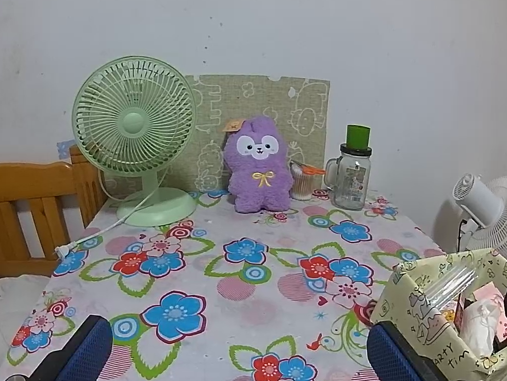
> If this photo were rotated 180 degrees, would the green lid end up left of centre?
yes
> Does moving the green lid a short way to the right in the image take it farther from the green desk fan?
yes
> To move the green desk fan toward the middle of the image, do I slide it right or left?
right
